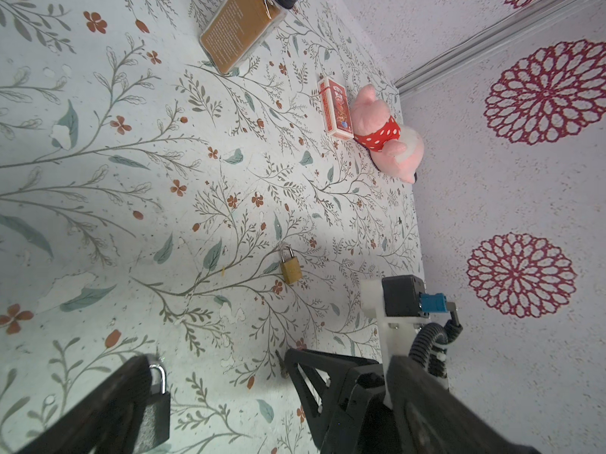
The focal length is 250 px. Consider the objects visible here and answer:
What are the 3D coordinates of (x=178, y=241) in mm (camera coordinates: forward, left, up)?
(207, 108, -12)

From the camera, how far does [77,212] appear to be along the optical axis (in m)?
0.155

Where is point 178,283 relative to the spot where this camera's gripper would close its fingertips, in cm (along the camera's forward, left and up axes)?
(10.9, 9.1, 0.5)

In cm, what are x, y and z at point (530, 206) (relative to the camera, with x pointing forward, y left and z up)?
(62.3, -48.5, 4.2)

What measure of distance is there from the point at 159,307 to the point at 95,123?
0.459ft

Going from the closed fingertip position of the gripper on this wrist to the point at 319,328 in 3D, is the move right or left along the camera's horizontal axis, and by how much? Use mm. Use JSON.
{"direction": "right", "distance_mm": 32}

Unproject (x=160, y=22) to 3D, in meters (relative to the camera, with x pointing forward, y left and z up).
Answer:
(0.226, 0.137, 0.184)

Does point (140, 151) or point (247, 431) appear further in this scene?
point (247, 431)

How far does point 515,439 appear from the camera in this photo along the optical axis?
59.8 cm

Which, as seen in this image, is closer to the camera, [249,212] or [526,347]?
[249,212]

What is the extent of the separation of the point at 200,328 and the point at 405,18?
2.493 ft

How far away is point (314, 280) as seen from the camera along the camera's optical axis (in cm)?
34.1

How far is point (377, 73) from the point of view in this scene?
0.669m

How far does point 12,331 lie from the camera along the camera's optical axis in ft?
0.407

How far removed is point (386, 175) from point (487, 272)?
1.050 feet

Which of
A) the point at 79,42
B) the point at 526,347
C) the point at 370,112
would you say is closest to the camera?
the point at 79,42

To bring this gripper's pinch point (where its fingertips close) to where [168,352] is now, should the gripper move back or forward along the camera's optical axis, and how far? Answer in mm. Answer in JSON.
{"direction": "forward", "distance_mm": 95}

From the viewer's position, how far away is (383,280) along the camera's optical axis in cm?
22.8

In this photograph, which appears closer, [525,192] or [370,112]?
[370,112]

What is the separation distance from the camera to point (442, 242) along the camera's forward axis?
716 mm

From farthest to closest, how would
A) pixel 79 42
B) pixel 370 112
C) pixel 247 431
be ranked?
pixel 370 112 > pixel 247 431 > pixel 79 42

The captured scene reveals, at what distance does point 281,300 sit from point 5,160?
0.818ft

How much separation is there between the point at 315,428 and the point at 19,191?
0.267m

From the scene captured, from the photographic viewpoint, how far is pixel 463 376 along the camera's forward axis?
659 millimetres

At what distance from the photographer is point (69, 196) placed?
0.153 m

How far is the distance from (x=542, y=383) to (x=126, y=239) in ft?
2.569

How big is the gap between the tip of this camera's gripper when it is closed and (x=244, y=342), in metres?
0.165
